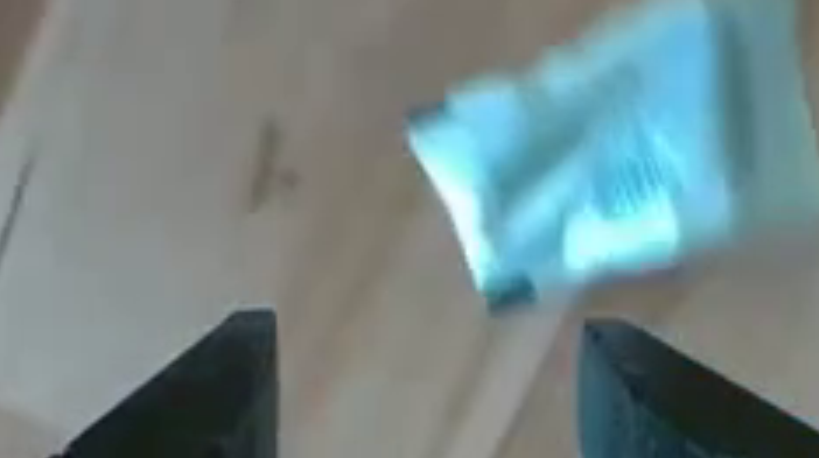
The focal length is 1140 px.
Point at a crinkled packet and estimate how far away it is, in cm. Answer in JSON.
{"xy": [617, 159], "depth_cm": 16.5}
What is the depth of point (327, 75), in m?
0.161
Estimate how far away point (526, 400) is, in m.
0.175
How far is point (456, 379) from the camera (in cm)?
17.3
